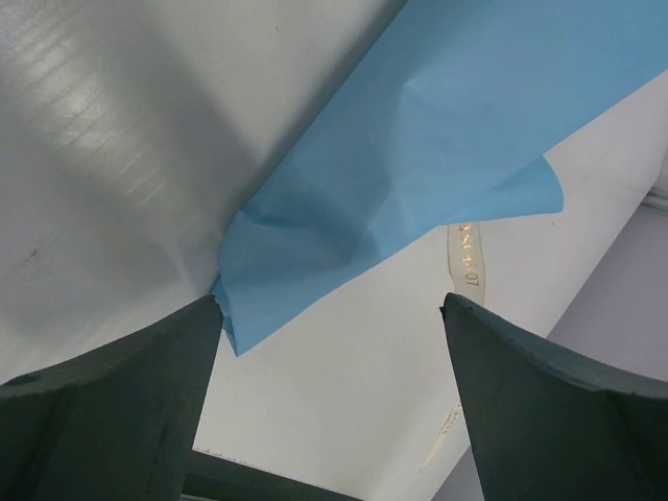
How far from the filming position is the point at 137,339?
0.10 m

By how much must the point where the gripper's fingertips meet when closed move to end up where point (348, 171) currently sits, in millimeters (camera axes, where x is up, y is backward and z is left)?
(50, -14, -7)

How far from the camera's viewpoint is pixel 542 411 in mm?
79

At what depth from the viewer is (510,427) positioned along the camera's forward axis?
0.307 ft

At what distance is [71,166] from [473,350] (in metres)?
0.13

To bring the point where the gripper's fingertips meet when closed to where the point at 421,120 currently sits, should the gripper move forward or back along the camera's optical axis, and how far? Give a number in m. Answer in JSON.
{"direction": "forward", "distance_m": 0.021}

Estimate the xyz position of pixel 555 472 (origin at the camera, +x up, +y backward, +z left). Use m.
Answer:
(-0.041, -0.075, -0.041)

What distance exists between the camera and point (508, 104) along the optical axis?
187 millimetres

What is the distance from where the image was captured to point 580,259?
1.983 ft

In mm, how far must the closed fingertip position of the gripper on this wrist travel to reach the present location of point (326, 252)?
24

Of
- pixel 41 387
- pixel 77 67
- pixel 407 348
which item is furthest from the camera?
pixel 407 348

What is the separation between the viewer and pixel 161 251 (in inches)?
6.12

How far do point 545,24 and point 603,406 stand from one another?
0.589ft

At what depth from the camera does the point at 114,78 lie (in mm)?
121

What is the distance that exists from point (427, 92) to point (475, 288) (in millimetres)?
239

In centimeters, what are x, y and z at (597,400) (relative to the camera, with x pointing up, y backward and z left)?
(-2.3, -6.3, -4.1)

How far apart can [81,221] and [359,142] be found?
0.337 feet

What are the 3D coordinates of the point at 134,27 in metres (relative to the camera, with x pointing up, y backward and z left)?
(0.066, -0.119, 0.059)

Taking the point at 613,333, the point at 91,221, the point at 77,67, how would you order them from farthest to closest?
1. the point at 613,333
2. the point at 91,221
3. the point at 77,67

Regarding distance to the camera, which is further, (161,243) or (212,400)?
(212,400)

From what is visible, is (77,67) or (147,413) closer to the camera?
(147,413)

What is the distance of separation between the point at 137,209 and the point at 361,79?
9.8 centimetres

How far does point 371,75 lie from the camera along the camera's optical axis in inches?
6.37

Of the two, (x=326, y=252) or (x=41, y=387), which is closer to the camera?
(x=41, y=387)

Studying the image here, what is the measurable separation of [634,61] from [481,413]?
20.4 cm

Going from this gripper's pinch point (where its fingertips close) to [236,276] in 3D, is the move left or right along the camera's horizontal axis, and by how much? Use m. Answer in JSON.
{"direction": "left", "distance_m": 0.036}

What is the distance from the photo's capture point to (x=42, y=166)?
117 millimetres
